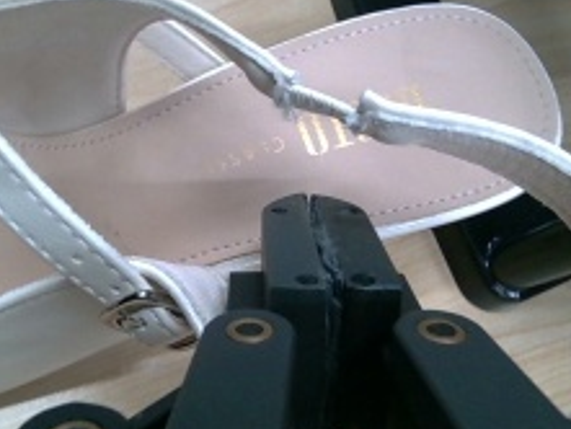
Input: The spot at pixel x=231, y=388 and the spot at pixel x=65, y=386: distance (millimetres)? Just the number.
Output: 90
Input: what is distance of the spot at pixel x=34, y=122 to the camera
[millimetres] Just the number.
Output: 147
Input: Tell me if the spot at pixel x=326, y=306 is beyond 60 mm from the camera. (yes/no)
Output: yes
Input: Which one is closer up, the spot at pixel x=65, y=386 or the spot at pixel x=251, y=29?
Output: spot at pixel x=65, y=386
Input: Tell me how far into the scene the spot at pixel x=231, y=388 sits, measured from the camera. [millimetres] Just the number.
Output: 63
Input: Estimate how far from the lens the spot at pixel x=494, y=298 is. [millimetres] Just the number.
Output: 182
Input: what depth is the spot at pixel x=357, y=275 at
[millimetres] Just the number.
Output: 85
